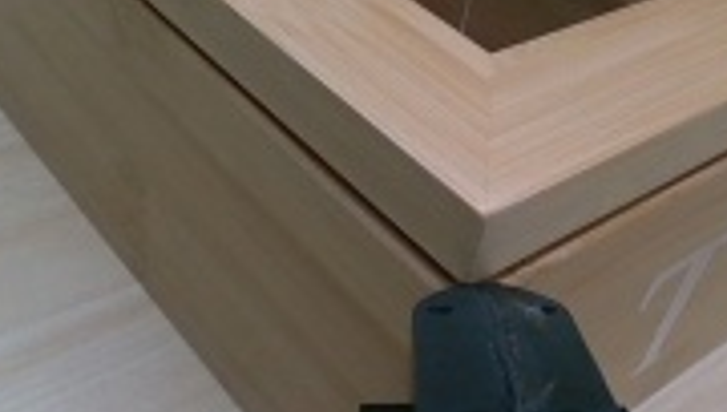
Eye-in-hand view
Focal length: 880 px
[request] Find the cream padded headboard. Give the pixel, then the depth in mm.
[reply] There isn't a cream padded headboard in this view.
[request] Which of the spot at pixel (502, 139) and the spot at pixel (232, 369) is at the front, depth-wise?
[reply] That would be the spot at pixel (502, 139).
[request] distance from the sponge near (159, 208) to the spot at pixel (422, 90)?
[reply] I can't spot any sponge.
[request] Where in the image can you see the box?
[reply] (523, 94)
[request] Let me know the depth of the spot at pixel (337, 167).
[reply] The depth is 103 mm.
